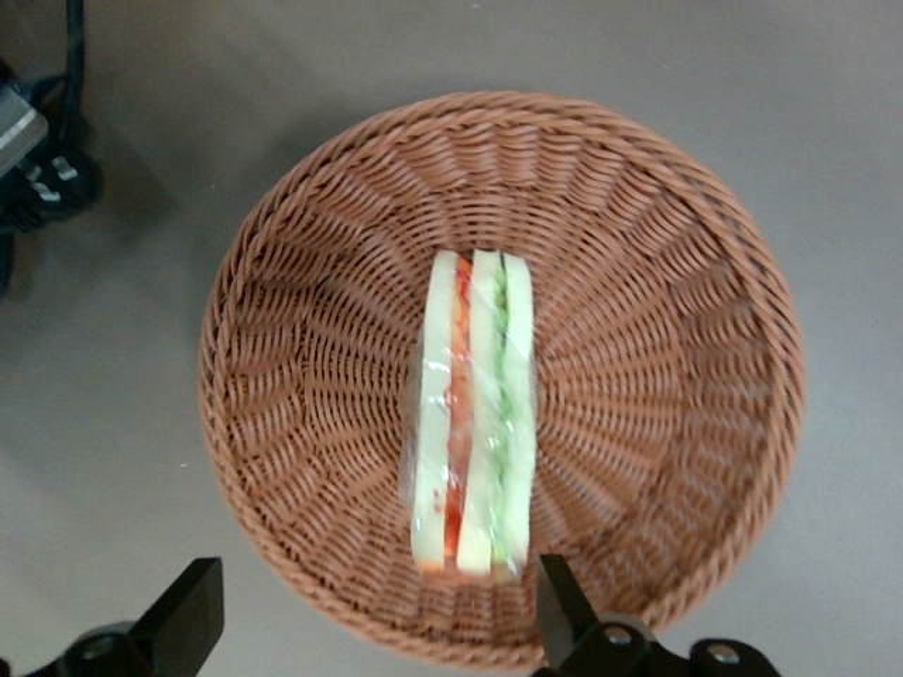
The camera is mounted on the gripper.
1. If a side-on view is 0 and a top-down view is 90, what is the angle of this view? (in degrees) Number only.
79
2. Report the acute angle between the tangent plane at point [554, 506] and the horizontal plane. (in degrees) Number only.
4
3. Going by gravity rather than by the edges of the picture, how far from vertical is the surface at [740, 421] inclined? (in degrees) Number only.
28
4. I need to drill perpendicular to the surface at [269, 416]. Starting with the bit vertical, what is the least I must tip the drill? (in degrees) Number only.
63
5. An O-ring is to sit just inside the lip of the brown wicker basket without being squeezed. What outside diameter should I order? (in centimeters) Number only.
27.4
